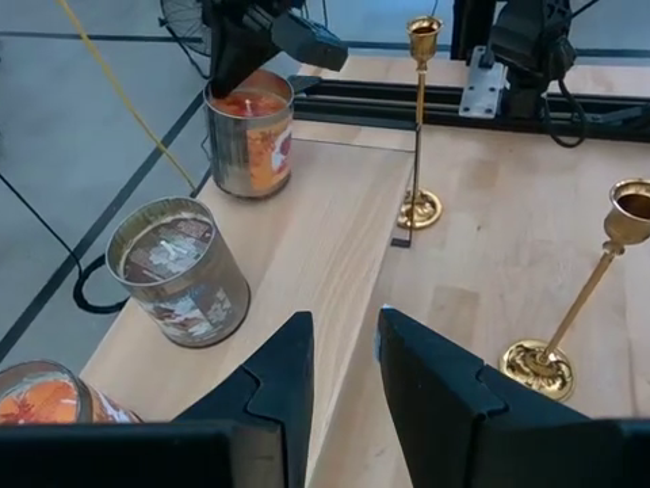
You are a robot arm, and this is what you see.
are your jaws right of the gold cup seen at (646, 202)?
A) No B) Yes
A
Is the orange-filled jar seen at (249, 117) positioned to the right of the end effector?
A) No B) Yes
A
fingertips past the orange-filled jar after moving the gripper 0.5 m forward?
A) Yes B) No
A
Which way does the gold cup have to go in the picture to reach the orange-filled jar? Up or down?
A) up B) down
A
